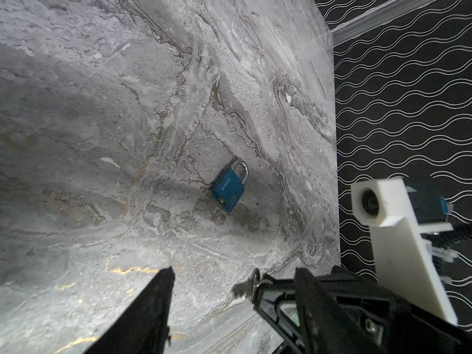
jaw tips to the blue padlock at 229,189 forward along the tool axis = 0.136 metres.
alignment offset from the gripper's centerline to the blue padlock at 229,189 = Left 0.003 metres and down 0.041 metres.
